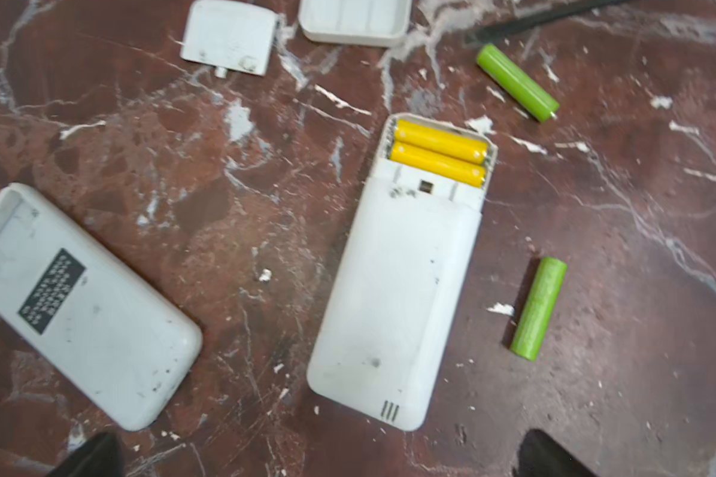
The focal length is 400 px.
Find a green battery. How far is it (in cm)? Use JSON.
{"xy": [492, 60], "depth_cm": 19.3}
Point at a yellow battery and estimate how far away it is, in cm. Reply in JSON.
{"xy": [409, 155], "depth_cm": 18.8}
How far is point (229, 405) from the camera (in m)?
0.20
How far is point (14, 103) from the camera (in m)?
0.23
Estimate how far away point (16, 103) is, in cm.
23.5
